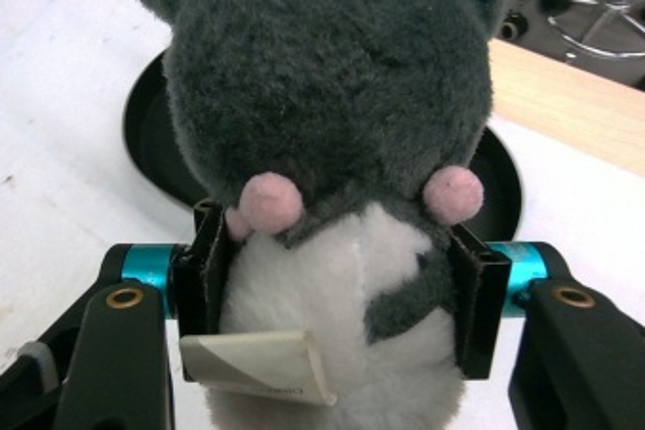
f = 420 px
**Question:** What's the span of the folded paper tag at (255, 368) along its longest direction?
A) 0.1 inches
B) 1.0 inches
C) 0.3 inches
D) 0.5 inches
**Answer:** B) 1.0 inches

**Question:** what is distance of the plush toy at (332, 153) to the camera
A) 12.9 inches
B) 6.0 inches
C) 2.8 inches
D) 1.3 inches
**Answer:** C) 2.8 inches

**Question:** Quick one: depth of the folded paper tag at (255, 368)?
A) 1.3 inches
B) 2.8 inches
C) 5.9 inches
D) 0.6 inches
**Answer:** B) 2.8 inches

